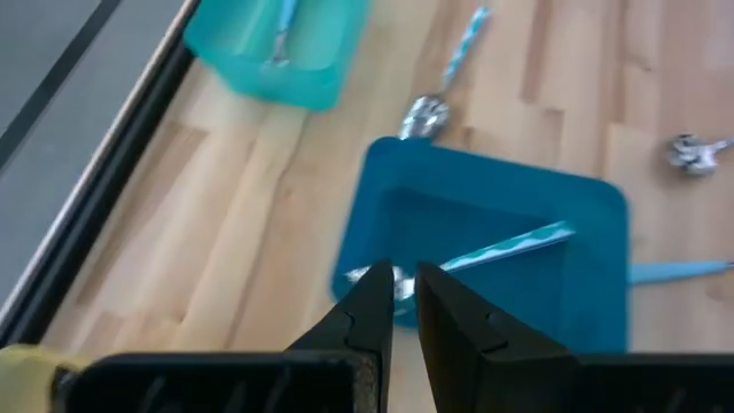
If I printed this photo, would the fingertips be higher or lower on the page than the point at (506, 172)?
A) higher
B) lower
B
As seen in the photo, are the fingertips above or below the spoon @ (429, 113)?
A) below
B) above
A
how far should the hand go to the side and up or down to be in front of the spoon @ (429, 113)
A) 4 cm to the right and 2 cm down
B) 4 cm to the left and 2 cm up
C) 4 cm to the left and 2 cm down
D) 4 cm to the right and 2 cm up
D
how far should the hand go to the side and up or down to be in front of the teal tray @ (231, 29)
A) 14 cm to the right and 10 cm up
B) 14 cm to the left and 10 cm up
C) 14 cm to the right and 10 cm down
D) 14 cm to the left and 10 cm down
B
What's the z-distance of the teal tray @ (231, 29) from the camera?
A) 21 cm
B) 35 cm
B
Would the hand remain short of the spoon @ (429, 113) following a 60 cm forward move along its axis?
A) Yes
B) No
B
